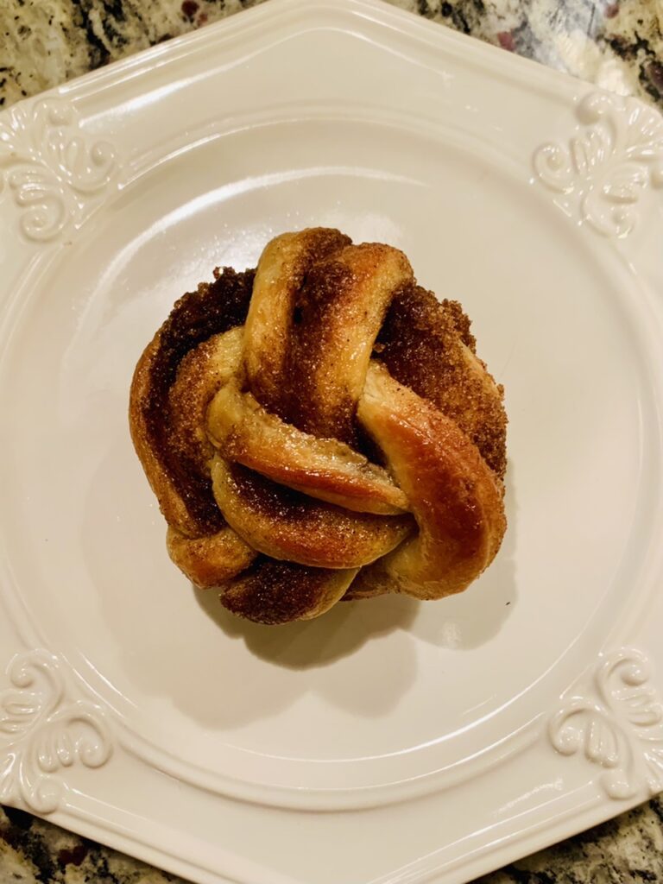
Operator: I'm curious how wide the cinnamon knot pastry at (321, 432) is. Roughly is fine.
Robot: approx. 100 mm
